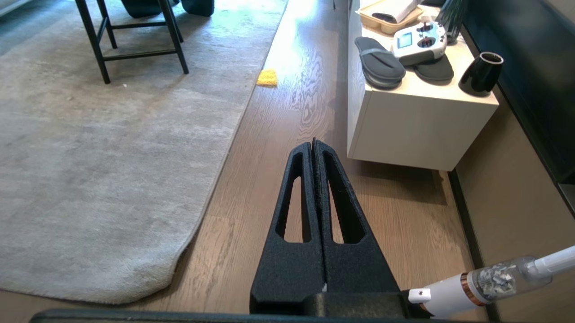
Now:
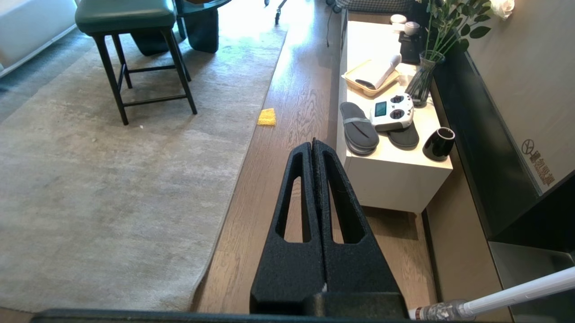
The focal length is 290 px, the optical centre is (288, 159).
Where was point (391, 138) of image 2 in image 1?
[420, 72]
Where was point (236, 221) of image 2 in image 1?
[231, 183]
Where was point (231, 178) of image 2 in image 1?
[225, 137]
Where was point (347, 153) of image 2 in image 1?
[367, 87]
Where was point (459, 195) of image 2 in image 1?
[504, 141]
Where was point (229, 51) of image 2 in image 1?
[226, 15]
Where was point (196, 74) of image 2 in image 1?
[189, 36]
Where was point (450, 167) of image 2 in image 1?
[495, 102]
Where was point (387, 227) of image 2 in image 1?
[409, 190]
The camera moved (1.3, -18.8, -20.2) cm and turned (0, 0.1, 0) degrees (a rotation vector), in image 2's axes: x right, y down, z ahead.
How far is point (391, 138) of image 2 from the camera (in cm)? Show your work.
Same point in image 1: (420, 72)
Lens distortion: small
Corrected for the turn = (420, 72) rotated by (0, -0.1, 0) degrees = (419, 72)
Disparity in y = 72 - 138 = -66 px
Pixels from centre = 72 - 159 = -87 px
Depth = (focal length * move down - pixels from centre * move ahead) / disparity = (290 * (-18.8) - (-87) * (-20.2)) / (-66) = (-5452 - 1757.4) / (-66) = -7209.4 / (-66) = 109.2 cm
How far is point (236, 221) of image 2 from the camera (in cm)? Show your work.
Same point in image 1: (231, 183)
Lens distortion: small
Corrected for the turn = (231, 183) rotated by (0, -0.1, 0) degrees = (230, 183)
Disparity in y = 183 - 221 = -38 px
Pixels from centre = 183 - 159 = 24 px
Depth = (focal length * move down - pixels from centre * move ahead) / disparity = (290 * (-18.8) - 24 * (-20.2)) / (-38) = (-5452 - (-484.8)) / (-38) = -4967.2 / (-38) = 130.7 cm
